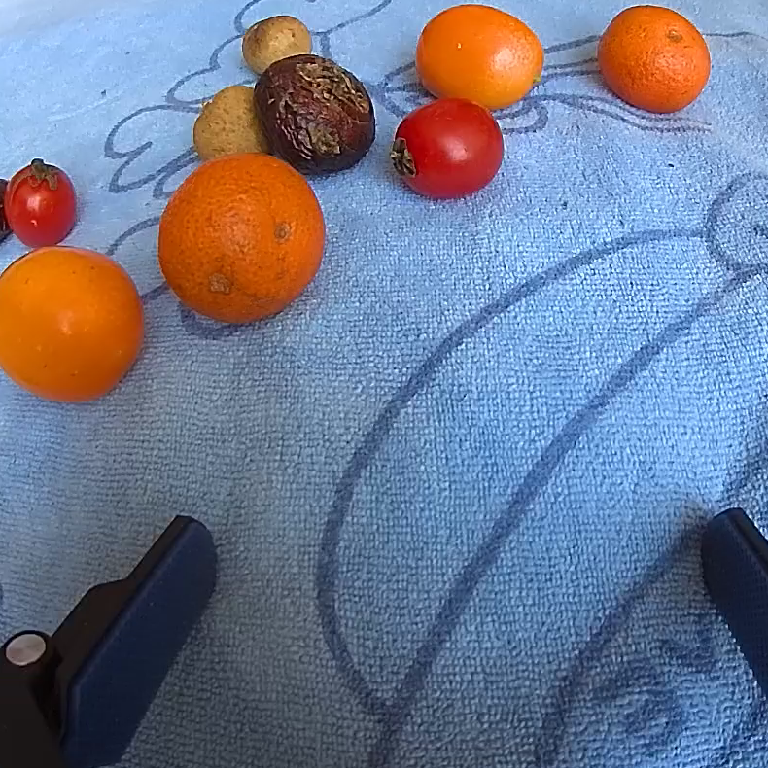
Taking error as where the robot ended minus where it should be, in image x increasing rightward: if it should be at the red tomato at pixel (449, 145) but ended at the round orange at pixel (244, 224), is the error negative or positive?

negative

Moving a pointer leftward across the image, is the red tomato at pixel (449, 145) reached after the round orange at pixel (244, 224)?

no

